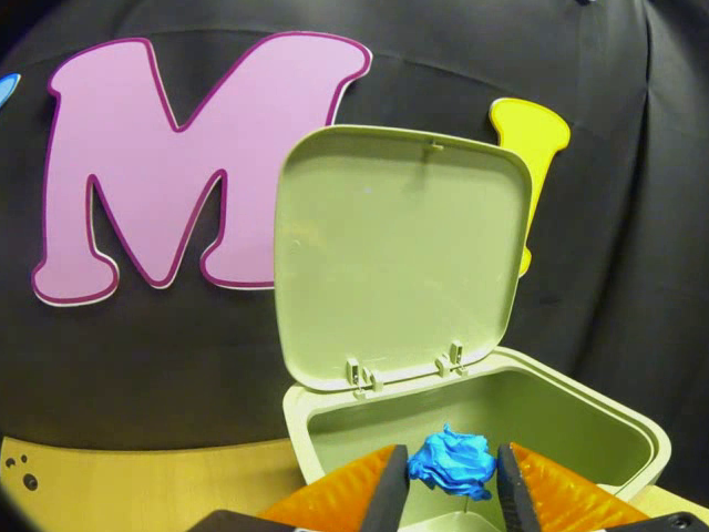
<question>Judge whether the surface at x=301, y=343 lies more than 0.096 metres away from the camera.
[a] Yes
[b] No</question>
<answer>a</answer>
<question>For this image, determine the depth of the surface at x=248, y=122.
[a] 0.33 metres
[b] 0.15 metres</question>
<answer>a</answer>
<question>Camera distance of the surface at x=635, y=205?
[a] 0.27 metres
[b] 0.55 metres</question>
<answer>b</answer>
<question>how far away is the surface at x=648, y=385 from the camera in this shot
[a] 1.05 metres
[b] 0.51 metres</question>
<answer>b</answer>
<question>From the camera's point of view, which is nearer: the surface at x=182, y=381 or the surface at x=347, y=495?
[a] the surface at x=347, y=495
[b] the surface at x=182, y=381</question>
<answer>a</answer>
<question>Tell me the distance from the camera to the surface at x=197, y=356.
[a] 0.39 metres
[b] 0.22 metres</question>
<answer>a</answer>
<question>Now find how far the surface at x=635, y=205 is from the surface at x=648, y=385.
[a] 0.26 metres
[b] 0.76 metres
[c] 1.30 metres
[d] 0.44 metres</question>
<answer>d</answer>
